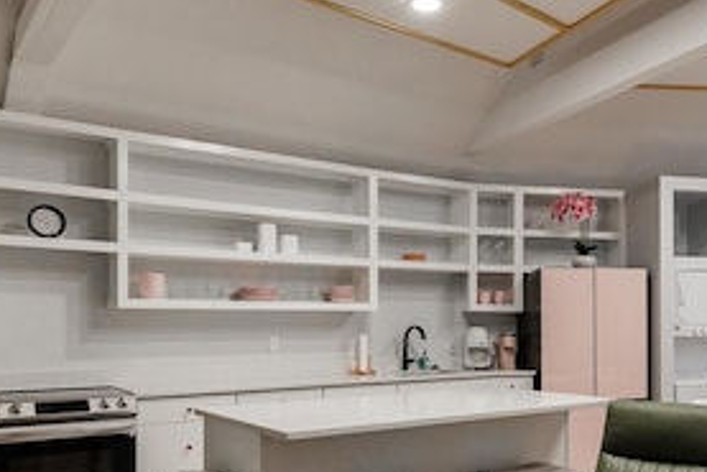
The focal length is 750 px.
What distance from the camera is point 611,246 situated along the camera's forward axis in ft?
21.0

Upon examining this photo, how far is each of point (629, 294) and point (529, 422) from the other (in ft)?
8.67

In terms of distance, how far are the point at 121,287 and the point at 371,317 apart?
1924 millimetres

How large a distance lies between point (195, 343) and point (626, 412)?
3113mm

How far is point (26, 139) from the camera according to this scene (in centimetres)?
467

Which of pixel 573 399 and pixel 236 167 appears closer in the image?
pixel 573 399

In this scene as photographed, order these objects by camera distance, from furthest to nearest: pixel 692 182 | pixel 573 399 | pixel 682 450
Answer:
pixel 692 182 → pixel 573 399 → pixel 682 450

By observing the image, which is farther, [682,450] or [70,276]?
[70,276]

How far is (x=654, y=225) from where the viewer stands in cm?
595

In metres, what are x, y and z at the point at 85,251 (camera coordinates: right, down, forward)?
(-1.54, 0.12, 4.59)

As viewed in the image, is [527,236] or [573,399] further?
[527,236]

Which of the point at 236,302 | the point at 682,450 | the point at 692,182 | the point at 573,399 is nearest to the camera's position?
the point at 682,450

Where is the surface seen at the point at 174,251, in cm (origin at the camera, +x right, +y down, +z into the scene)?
(-104, 12, 464)

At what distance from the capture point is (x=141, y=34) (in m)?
4.34

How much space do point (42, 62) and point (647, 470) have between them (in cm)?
351

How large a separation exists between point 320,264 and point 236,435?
2.27 meters

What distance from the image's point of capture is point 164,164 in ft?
16.6

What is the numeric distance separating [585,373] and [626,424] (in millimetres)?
3160

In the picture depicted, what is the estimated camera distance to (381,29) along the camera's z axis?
4597 millimetres

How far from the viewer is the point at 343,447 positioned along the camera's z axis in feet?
9.84

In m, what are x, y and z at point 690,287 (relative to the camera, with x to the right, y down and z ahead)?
(2.76, 0.42, 5.83)

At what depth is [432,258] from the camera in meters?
6.10

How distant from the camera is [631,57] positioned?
13.9 ft
